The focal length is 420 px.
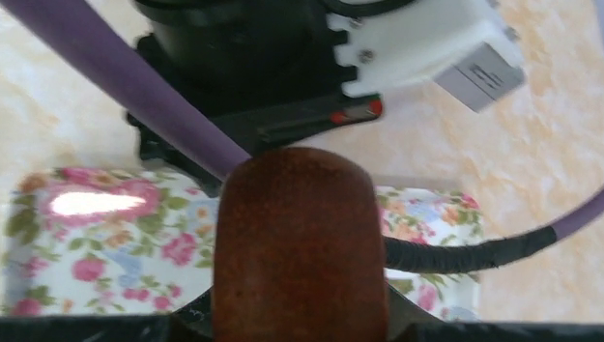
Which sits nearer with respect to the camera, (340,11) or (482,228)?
(340,11)

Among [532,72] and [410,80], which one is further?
[532,72]

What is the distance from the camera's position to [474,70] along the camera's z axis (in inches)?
6.06

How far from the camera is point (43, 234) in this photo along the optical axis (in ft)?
0.762

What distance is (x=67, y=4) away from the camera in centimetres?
5.7

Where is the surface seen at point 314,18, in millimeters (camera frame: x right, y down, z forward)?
(5, -55, 152)

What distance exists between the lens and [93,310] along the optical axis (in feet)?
0.783

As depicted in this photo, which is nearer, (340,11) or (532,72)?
(340,11)

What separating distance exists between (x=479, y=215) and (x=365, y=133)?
0.378 ft

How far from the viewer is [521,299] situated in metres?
0.331

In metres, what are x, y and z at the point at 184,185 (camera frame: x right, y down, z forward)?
(-0.070, 0.008, 0.254)

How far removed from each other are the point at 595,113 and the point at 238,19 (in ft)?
1.190

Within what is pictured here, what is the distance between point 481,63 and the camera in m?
0.151

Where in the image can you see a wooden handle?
(301, 253)

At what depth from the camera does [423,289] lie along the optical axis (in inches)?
11.96

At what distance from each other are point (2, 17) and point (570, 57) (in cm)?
41.1

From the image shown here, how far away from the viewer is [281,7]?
0.435ft

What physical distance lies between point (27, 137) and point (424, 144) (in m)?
0.252
